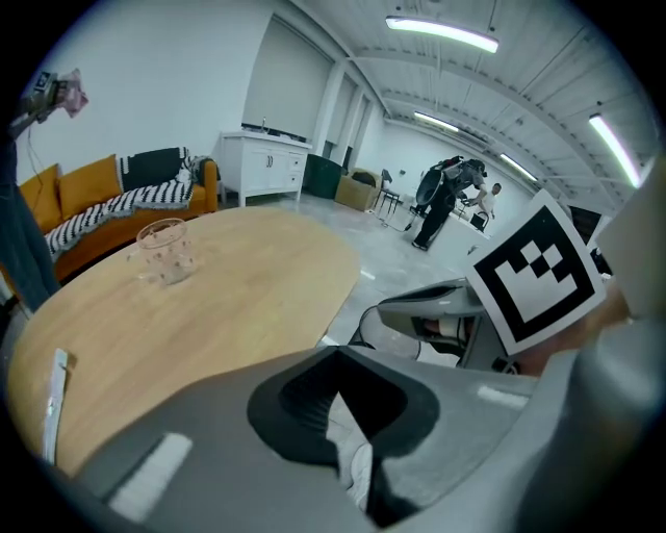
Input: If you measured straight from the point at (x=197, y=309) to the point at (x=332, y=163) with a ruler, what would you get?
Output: ~2.67 m
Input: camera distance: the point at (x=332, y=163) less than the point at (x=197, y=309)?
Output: no
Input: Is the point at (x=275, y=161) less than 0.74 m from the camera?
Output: no
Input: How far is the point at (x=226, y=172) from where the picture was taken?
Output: Maybe 1.32 m.
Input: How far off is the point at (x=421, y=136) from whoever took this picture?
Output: The depth is 3.65 m.
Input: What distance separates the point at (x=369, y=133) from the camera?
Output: The point at (x=369, y=133) sits about 3.58 m away.
